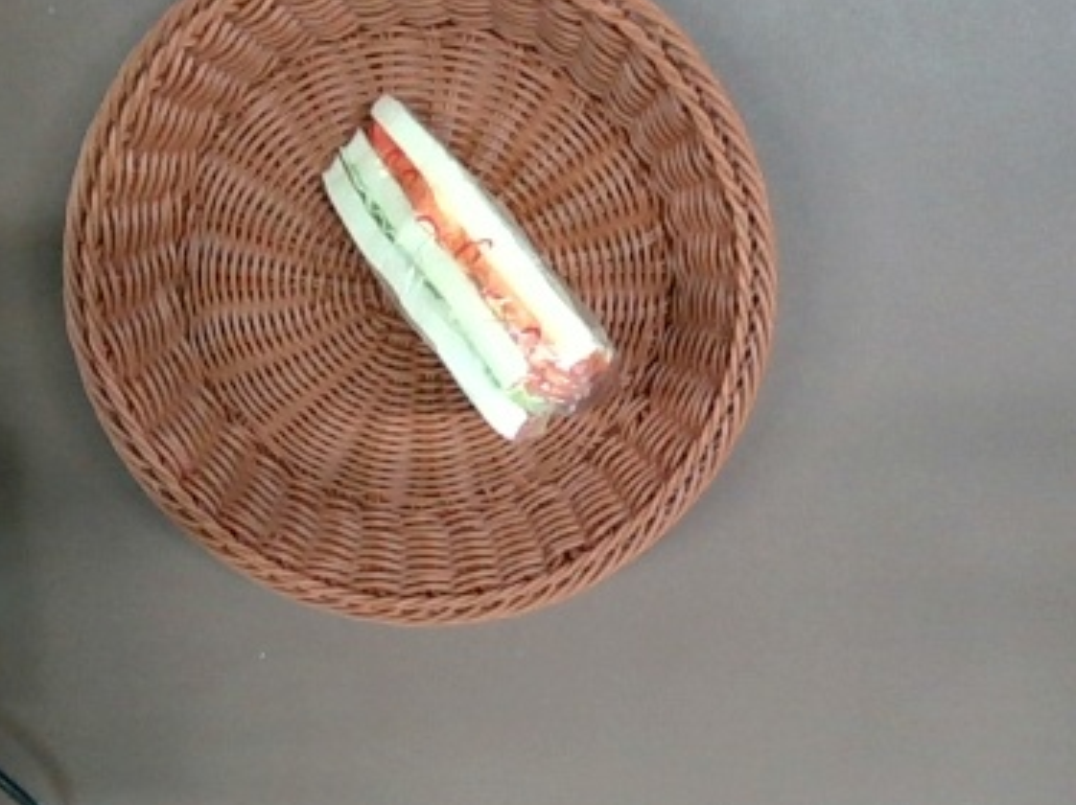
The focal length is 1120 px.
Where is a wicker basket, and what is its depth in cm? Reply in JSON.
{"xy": [225, 395], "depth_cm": 52.0}
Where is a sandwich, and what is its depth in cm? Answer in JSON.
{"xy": [458, 268], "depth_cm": 41.7}
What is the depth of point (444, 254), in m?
0.42
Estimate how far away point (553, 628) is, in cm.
57.8
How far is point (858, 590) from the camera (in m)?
0.57
